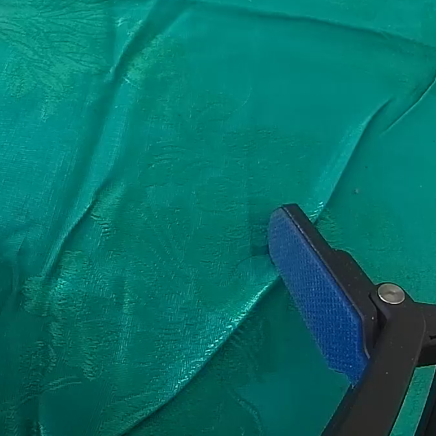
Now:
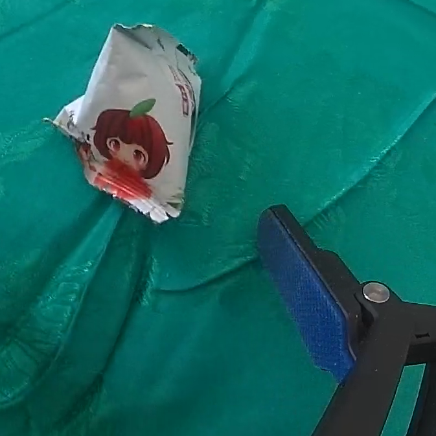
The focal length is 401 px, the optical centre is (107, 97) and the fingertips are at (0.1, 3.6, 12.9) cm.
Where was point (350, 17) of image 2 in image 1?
[235, 61]
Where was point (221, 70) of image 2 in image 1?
[78, 178]
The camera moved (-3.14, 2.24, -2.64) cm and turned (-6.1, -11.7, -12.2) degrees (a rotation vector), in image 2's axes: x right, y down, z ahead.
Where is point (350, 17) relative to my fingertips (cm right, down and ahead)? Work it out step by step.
In image 1: (235, 61)
Lens distortion: too large to triangulate
Depth ≈ 15.9 cm
Right of the camera ≈ 11.3 cm
Down from the camera ≈ -3.7 cm
From the fingertips = (right, down, depth) − fingertips = (11.3, -3.7, 15.9) − (0.1, 3.6, 12.9) = (11.2, -7.3, 3.0) cm
If I closed now, would that point be between the fingertips? no
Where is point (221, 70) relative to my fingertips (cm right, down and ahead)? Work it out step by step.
In image 1: (78, 178)
Lens distortion: small
With the camera's turn undone = (78, 178) rotated by (6.1, 11.7, 12.2) degrees = (148, 135)
Parallax in x = 148 − 221 = -73 px
Pixels from centre = 148 − 107 = 41 px
Depth = (focal length × move right − pixels from centre × move ahead) ÷ parallax = (401 × (-3.14) − 41 × (-2.64)) ÷ (-73) = (-1259.14 − (-108.24)) ÷ (-73) = -1150.9 ÷ (-73) = 15.8 cm
Right of the camera = (x − centre x) × depth ÷ focal length = (221 − 107) × 15.8 ÷ 401 = 4.5 cm
Down from the camera = (y − centre y) × depth ÷ focal length = (70 − 97) × 15.8 ÷ 401 = -1.1 cm
From the fingertips = (right, down, depth) − fingertips = (4.5, -1.1, 15.8) − (0.1, 3.6, 12.9) = (4.4, -4.7, 2.9) cm
If I closed now, would that point be between the fingertips? no
